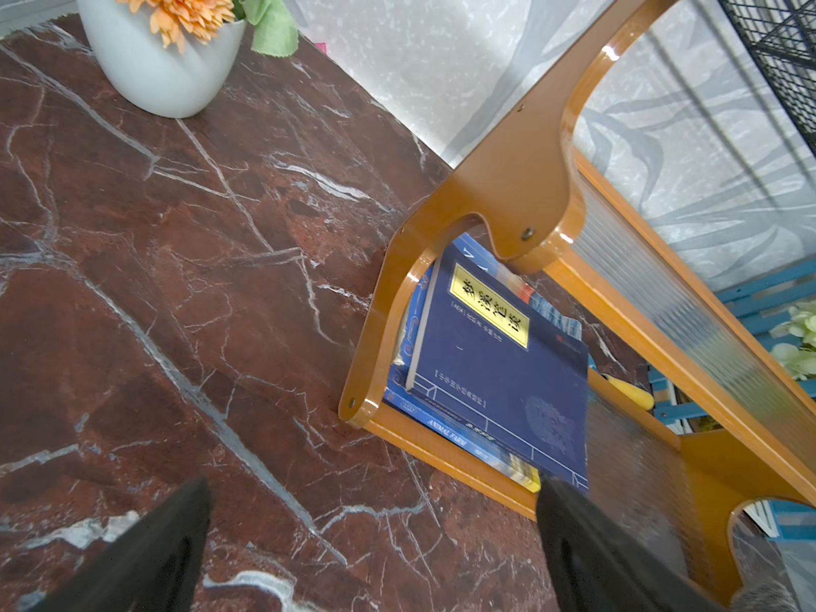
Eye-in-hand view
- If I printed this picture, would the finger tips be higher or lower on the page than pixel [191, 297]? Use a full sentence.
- The finger tips are lower in the picture.
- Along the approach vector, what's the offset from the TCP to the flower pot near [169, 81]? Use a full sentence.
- Measured along the approach axis, the fingertips are short of the flower pot near [169, 81] by 7.9 inches.
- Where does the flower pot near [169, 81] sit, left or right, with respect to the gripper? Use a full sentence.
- To grasp the flower pot near [169, 81], the jaws have to slide left.
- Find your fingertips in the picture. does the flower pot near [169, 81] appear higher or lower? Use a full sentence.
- In the picture, the flower pot near [169, 81] appears higher than the fingertips.
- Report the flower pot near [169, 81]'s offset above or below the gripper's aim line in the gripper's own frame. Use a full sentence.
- In the end effector frame, the vertical misalignment between the approach axis and the flower pot near [169, 81] is 4.3 inches up.
